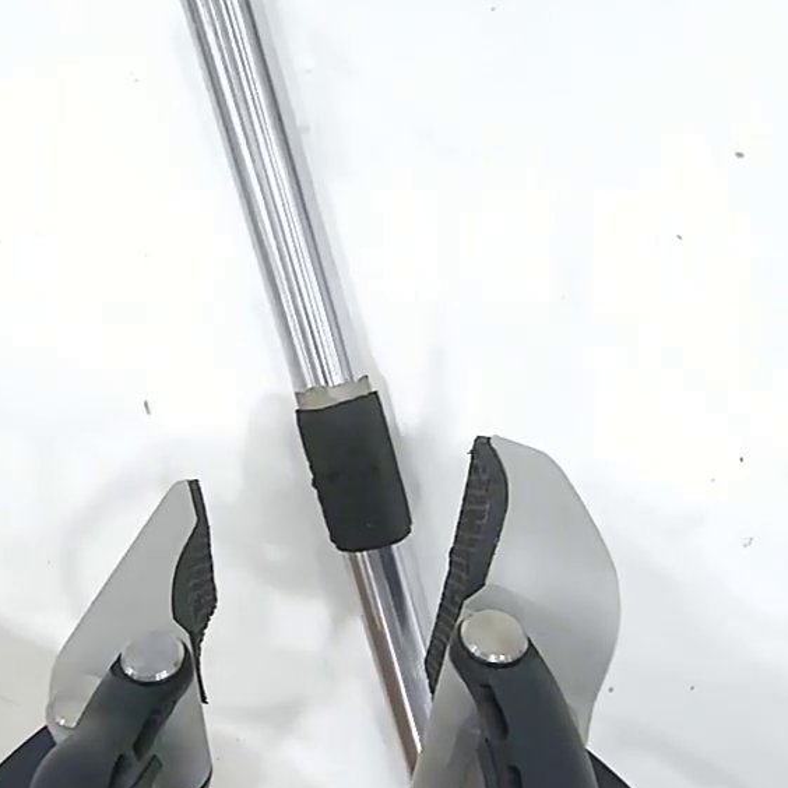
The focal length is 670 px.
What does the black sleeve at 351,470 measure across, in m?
0.018 meters
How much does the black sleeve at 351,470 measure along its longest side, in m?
0.036 meters
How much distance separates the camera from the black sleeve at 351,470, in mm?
140 millimeters
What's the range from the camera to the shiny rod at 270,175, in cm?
13.2 centimeters
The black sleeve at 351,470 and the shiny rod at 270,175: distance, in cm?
6.1 centimeters
